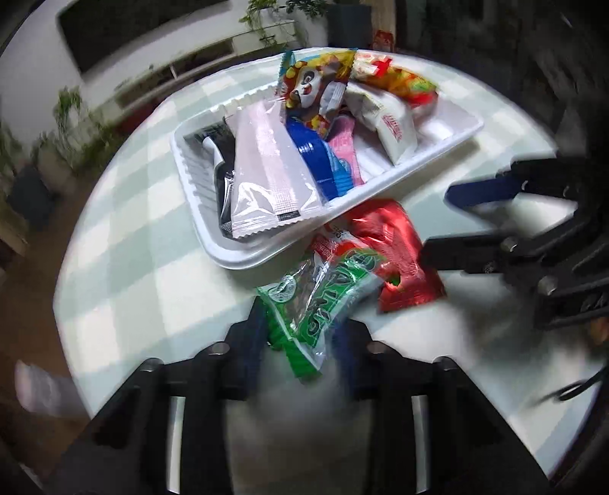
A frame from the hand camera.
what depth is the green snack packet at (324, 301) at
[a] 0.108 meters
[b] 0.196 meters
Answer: a
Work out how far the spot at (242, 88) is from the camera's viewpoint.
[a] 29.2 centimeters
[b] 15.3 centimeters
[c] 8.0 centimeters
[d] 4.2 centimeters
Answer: a
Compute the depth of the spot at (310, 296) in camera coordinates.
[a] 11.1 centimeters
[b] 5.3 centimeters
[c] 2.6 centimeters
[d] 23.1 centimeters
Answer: a
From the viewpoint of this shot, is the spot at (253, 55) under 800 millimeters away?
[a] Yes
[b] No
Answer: b
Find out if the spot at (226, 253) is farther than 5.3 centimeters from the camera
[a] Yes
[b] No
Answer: a
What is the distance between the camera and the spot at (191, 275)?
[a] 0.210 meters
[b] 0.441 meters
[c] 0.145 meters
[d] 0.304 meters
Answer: c
